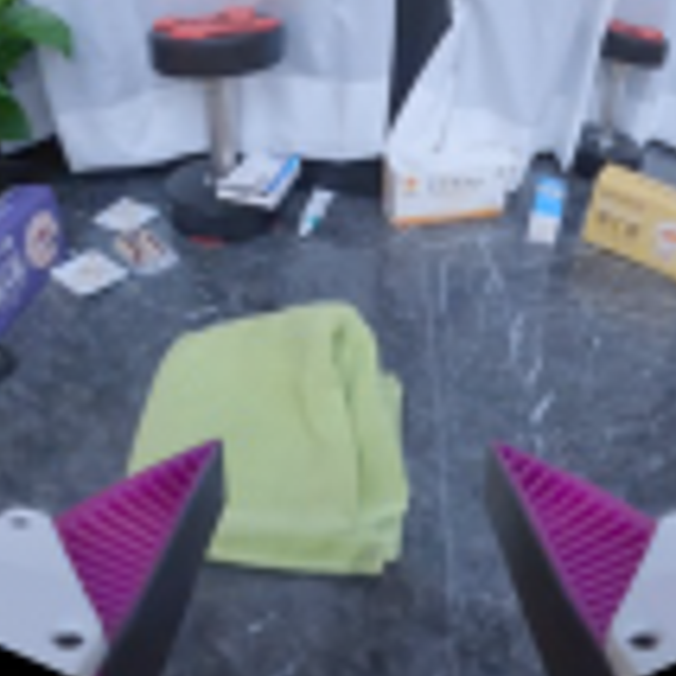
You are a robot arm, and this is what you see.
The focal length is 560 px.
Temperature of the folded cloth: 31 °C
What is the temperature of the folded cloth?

31 °C

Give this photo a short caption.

Folded cloth between open gripper jaws

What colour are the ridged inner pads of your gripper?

The ridged pads are magenta-purple.

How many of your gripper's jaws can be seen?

Two of the gripper's jaws can be seen.

So which is further, the dark marbled table @ (x=475, y=392) or the spot at pixel (x=251, y=9)? Reply in plain English.

That's the spot at pixel (x=251, y=9).

